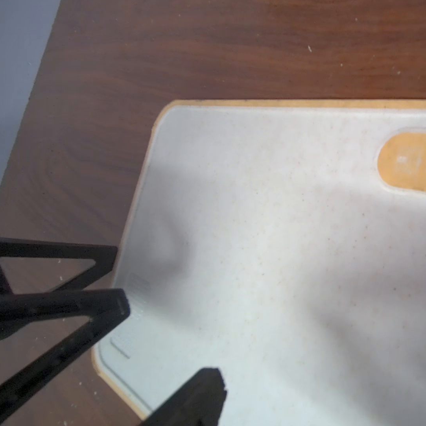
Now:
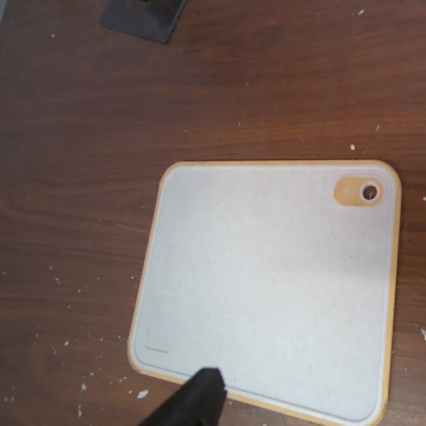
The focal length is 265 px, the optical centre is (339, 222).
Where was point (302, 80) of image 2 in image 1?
[417, 30]
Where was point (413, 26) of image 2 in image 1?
out of view
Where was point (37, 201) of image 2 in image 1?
[59, 172]
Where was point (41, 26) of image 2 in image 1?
out of view
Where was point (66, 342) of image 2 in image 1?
hidden
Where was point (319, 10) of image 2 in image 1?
out of view
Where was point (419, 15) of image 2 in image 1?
out of view
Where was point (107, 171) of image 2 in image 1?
[118, 152]
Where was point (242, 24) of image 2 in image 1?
out of view
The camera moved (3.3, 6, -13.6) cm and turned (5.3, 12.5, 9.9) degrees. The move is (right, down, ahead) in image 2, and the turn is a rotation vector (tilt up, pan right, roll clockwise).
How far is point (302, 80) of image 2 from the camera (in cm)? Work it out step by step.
Same point in image 1: (417, 30)
Lens distortion: small, but non-square pixels can throw off triangulation
Depth by eye ≈ 27.7 cm
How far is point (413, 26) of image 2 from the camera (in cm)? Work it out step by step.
Same point in image 1: out of view, so can't triangulate
Depth by eye ≈ 25.3 cm
